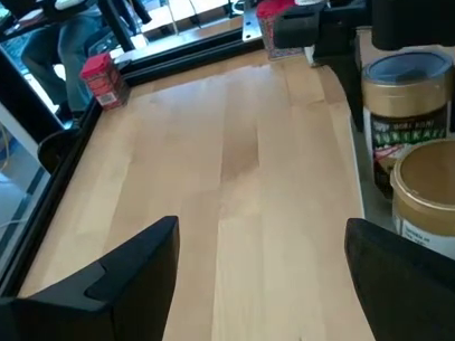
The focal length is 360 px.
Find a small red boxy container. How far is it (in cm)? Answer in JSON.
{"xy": [101, 77], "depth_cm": 61.2}
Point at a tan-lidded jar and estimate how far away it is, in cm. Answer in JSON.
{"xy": [452, 178], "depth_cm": 20.4}
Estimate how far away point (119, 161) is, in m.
0.526
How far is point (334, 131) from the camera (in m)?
0.423
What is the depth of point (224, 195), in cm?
41.0
